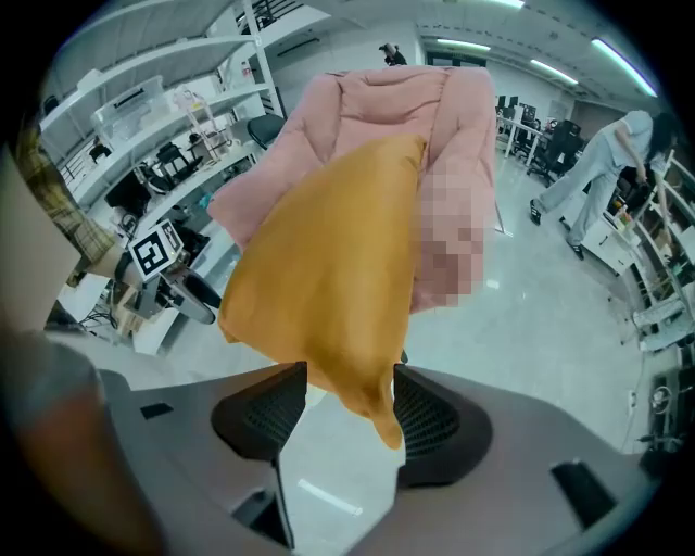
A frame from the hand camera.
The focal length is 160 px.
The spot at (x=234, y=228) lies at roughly fifteen inches from the camera.
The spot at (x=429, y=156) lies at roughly fifteen inches from the camera.
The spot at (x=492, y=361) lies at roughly twenty inches from the camera.
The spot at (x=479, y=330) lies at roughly twenty-four inches from the camera.
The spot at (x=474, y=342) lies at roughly twenty-three inches from the camera.
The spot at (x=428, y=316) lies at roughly twenty-seven inches from the camera.
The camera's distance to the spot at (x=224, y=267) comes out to forty inches.
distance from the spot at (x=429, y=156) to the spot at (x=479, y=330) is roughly twenty-eight inches
